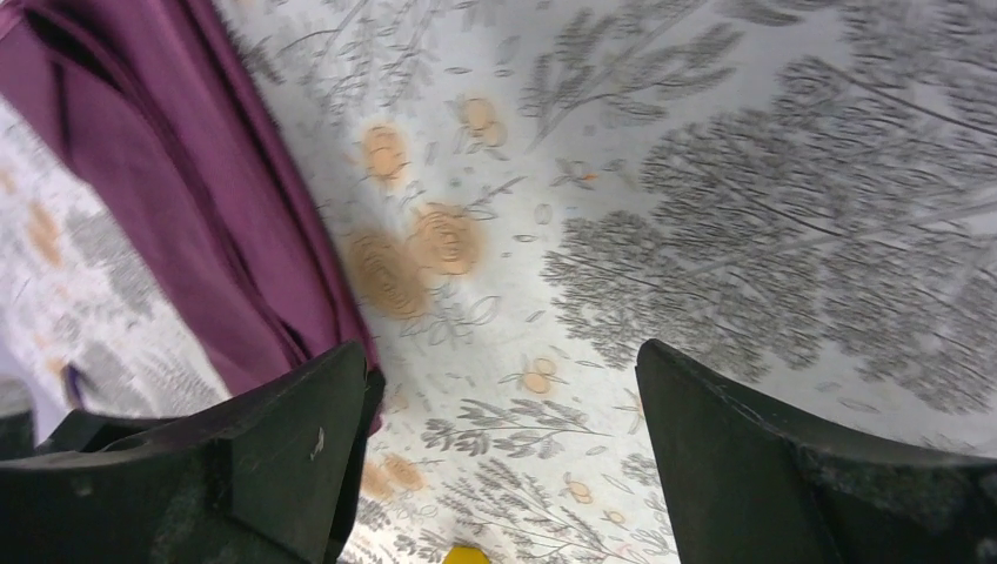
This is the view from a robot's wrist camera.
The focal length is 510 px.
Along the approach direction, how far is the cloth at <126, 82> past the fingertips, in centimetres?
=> 13.3 centimetres
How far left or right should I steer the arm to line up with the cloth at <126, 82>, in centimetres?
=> left by 16.9 centimetres
